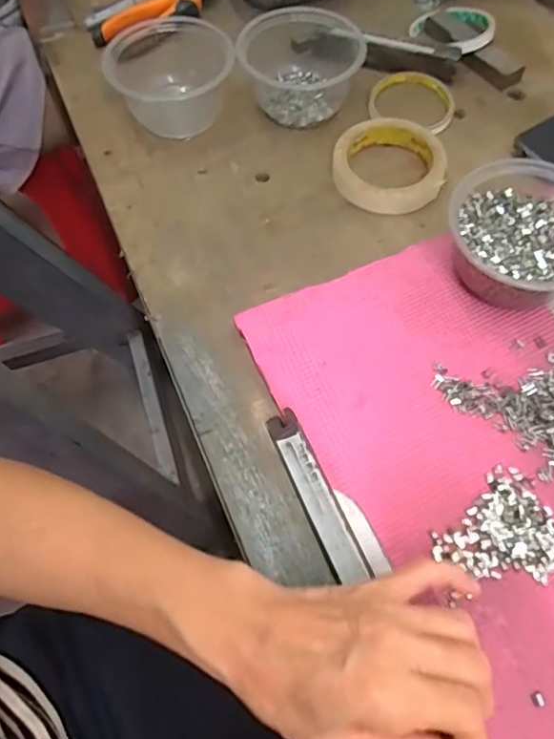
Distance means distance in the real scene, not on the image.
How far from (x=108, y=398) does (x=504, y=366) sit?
0.912 meters

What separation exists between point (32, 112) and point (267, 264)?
57.7 cm

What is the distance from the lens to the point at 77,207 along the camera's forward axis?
3.452 feet

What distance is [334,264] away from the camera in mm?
458

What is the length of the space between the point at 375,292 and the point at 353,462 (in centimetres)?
13.6

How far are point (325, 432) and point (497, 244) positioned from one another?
0.184 m

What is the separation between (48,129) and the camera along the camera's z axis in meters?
0.886

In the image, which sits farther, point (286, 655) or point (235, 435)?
point (235, 435)

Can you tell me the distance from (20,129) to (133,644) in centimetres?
70.9

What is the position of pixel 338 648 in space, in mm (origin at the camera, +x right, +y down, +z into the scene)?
(29, 129, 274)

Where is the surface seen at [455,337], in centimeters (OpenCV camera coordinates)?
(13.3, -2.4, 42.2)

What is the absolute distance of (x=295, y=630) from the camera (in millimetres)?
287

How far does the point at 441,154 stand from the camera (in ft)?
1.597

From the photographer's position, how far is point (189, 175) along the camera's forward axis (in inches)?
20.01

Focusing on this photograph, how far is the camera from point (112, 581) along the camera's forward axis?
1.025ft

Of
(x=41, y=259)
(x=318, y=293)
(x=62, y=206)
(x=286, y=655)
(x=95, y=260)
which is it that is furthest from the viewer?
(x=95, y=260)

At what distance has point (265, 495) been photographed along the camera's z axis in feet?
1.271

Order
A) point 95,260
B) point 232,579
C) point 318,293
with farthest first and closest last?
point 95,260 → point 318,293 → point 232,579

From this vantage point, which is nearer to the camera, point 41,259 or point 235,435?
point 235,435

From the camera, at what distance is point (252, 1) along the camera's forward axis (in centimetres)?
63.1

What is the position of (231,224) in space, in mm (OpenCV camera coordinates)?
(-39, -125, 489)

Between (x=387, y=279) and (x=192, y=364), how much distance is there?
166 mm

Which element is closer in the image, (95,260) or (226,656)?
(226,656)
